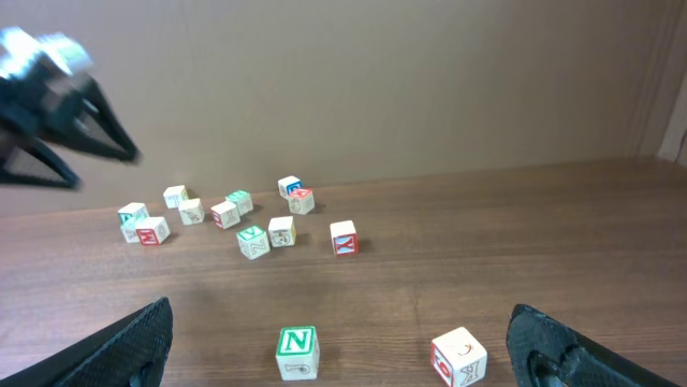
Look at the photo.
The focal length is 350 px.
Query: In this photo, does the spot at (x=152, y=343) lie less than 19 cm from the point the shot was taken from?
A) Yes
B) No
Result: A)
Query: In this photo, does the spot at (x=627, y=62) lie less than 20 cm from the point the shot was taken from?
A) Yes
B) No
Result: B)
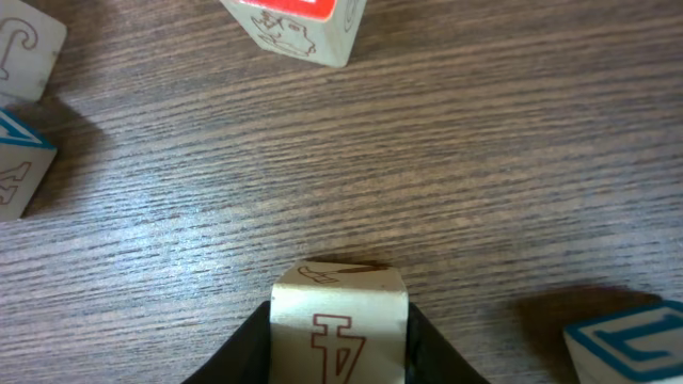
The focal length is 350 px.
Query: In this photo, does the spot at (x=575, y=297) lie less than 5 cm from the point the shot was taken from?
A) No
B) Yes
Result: A)
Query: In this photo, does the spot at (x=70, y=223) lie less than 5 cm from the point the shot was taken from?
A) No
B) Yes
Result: A)
